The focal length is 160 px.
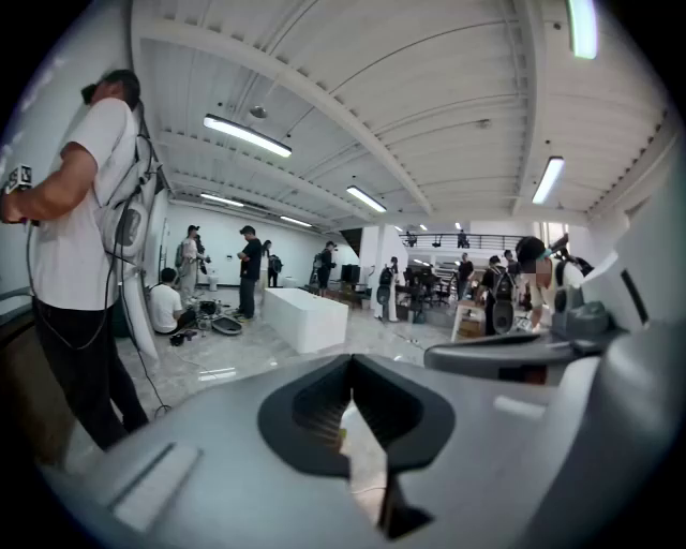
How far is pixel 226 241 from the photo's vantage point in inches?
130.99

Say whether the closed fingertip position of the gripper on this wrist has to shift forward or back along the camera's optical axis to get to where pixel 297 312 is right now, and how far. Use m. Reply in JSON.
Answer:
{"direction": "forward", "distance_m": 1.521}

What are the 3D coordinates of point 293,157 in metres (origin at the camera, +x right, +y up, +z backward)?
(-0.711, 1.641, -1.902)

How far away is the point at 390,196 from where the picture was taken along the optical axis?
106.52 inches

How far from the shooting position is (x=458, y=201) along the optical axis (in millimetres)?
2330

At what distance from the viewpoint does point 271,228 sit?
388.4 centimetres

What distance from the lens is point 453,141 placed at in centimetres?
122.2

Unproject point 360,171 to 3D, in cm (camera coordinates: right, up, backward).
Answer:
(23.9, 153.2, -213.5)

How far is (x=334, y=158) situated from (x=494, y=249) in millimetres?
3816

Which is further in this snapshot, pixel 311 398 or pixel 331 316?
pixel 331 316

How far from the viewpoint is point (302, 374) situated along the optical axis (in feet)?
0.238

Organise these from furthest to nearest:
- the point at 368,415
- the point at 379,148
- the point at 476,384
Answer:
the point at 379,148, the point at 368,415, the point at 476,384

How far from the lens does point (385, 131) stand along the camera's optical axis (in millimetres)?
1335

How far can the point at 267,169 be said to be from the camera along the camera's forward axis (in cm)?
205.9

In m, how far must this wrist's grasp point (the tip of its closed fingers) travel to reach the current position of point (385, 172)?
2.562

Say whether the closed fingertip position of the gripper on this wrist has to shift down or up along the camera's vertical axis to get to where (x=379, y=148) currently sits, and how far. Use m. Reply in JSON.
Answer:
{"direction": "up", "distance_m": 1.440}

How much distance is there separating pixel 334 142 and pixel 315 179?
93.5 cm

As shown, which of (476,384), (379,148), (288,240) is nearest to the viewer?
(476,384)

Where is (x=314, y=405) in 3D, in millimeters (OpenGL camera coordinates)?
(-15, -65, -67)

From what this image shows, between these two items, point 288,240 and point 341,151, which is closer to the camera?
point 341,151

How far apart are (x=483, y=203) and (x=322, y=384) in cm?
340.7

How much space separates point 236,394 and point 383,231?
359.6cm

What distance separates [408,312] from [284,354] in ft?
8.563

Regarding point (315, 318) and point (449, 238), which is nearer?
point (315, 318)

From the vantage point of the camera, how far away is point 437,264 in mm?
3730

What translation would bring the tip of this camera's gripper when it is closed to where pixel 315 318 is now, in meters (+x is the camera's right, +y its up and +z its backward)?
(-0.306, -0.404, -1.523)

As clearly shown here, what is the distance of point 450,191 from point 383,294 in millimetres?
2181
